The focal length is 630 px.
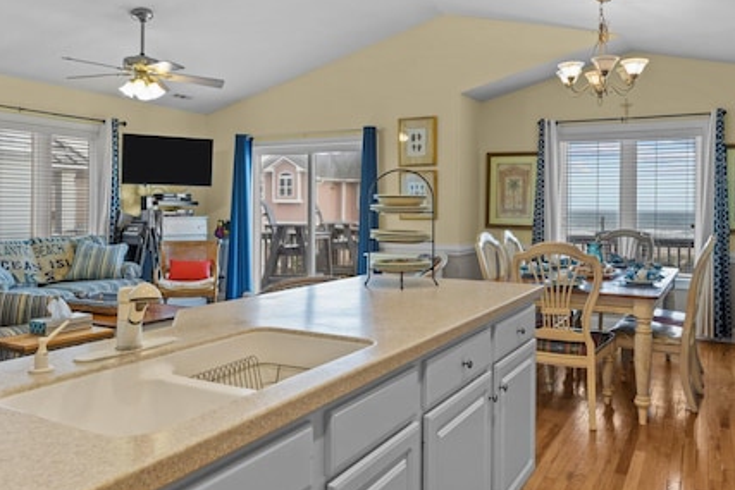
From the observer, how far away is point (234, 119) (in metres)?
7.85

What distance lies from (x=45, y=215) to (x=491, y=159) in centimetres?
474

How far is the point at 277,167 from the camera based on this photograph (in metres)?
7.78

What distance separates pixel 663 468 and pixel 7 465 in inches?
116

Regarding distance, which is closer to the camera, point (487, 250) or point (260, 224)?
point (487, 250)

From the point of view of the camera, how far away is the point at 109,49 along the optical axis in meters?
5.75

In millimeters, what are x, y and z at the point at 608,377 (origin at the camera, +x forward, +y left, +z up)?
(4047, -1562, -855)

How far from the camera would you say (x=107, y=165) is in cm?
696

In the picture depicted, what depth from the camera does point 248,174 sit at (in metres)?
7.72

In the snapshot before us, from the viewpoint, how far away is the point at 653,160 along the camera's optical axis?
610cm

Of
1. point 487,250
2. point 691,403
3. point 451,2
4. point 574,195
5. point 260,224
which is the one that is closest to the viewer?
point 691,403

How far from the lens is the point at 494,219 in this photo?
680cm

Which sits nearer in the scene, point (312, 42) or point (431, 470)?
point (431, 470)

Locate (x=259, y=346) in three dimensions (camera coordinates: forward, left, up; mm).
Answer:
(1838, 305, -286)

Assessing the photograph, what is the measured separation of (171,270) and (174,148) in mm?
1461

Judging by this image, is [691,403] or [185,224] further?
[185,224]

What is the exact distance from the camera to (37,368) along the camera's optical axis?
138 cm

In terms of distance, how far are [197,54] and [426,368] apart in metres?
5.22

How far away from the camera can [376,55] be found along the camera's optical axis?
6741 millimetres

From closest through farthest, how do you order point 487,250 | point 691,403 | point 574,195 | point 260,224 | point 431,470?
1. point 431,470
2. point 691,403
3. point 487,250
4. point 574,195
5. point 260,224

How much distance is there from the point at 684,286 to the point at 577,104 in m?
2.08

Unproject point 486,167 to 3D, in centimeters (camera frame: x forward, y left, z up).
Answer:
(681, -131, 85)

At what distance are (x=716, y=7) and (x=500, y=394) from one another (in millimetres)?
3238
